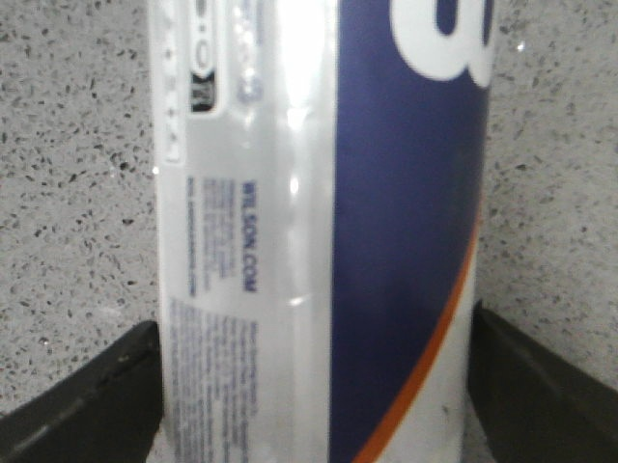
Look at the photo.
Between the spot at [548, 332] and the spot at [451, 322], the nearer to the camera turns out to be the spot at [451, 322].
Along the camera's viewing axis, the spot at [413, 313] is 79 mm out.
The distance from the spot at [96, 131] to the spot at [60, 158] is 14 mm.
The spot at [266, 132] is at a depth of 68 mm.
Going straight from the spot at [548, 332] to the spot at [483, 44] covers 120 mm.
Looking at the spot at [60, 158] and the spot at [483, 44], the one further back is the spot at [60, 158].
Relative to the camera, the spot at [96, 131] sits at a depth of 146 mm.
